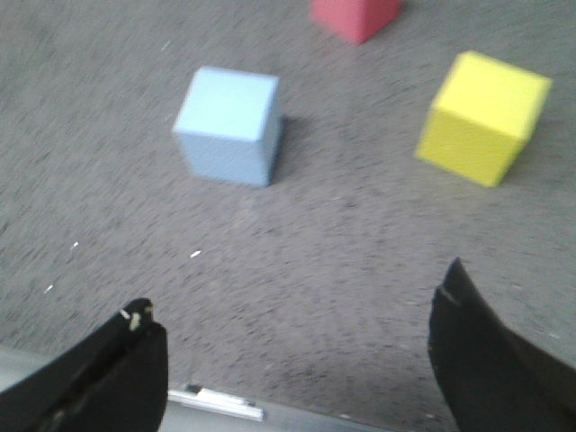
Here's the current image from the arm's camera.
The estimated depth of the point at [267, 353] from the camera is 281 mm.
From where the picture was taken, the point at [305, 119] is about 375 mm away.
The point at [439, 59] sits 404 mm from the camera.
